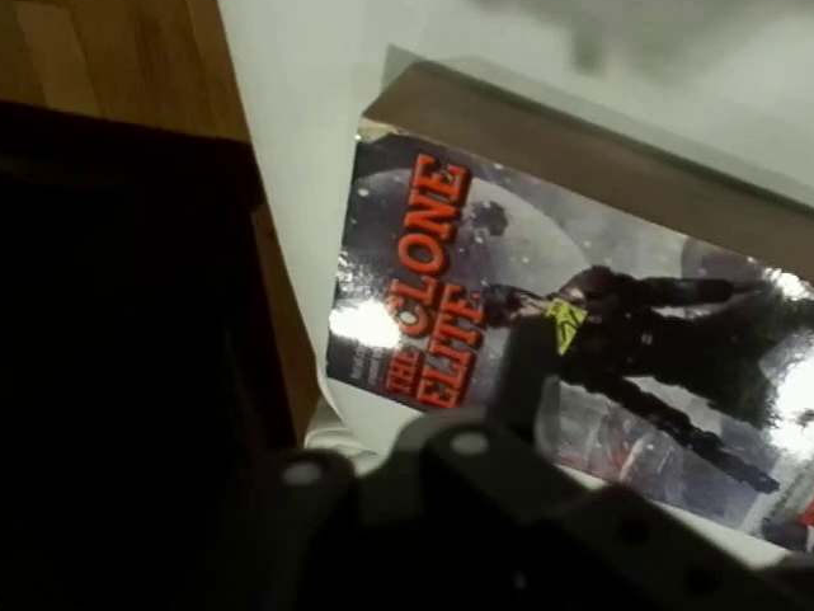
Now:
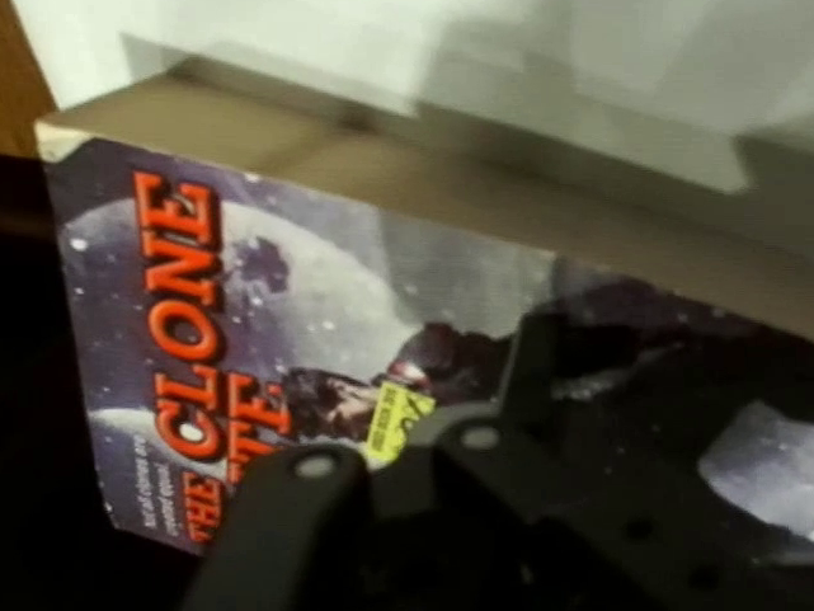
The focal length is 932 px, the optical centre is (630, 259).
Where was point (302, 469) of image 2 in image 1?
on the gripper
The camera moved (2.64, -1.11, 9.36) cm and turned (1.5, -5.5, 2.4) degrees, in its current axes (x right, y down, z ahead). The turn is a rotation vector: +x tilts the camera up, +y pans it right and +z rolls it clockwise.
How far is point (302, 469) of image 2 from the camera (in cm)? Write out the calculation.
In image 1: it moves with the camera, so can't triangulate
Depth by eye ≈ 10.7 cm
